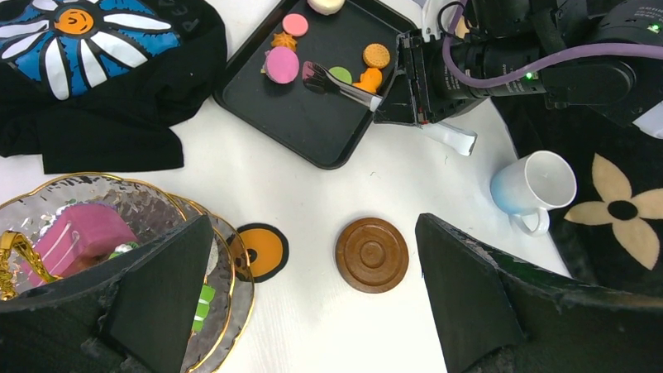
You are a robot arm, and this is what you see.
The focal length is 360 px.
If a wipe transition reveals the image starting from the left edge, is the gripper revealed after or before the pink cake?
After
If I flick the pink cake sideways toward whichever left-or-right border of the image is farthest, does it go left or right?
Right
